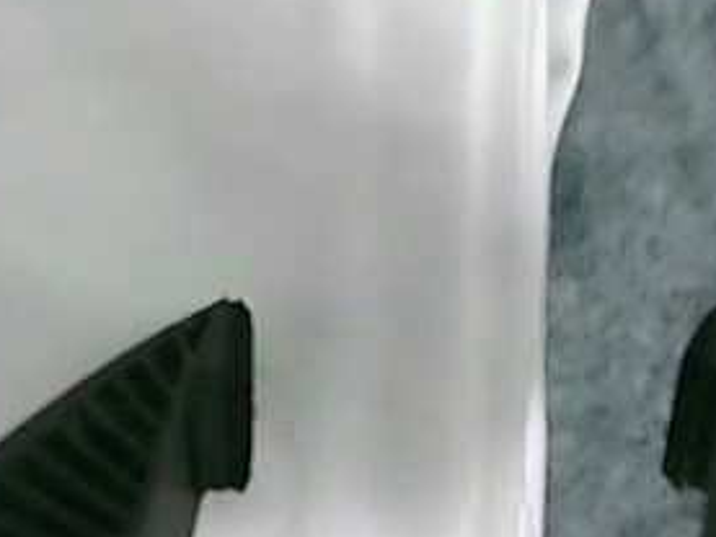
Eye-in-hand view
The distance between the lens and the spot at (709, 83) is 14.7 centimeters.
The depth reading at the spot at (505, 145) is 14.8 centimeters.
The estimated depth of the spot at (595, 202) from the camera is 14.9 centimeters.
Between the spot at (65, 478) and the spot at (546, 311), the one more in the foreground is the spot at (65, 478).
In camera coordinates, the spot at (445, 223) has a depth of 14.9 centimeters.
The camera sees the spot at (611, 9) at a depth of 14.7 centimeters.
